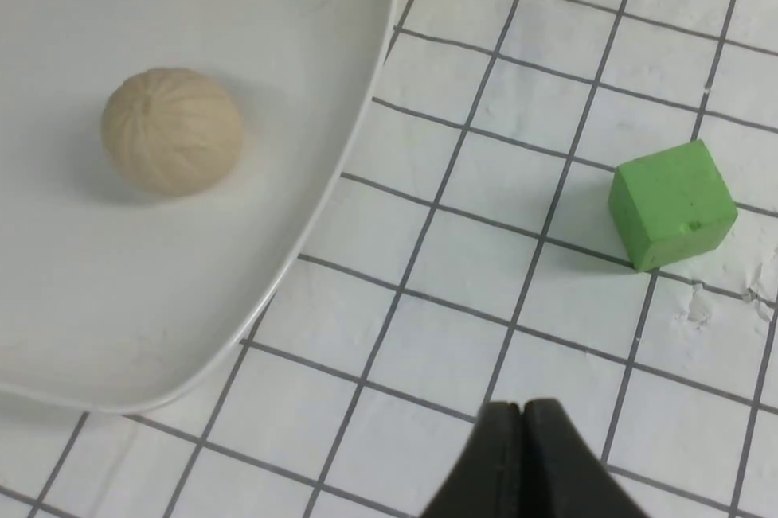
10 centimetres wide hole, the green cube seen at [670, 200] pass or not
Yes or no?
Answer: yes
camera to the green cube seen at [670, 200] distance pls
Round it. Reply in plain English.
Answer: About 27 centimetres.
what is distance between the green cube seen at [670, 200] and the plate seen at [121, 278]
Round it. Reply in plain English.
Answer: It comes to 21 centimetres.
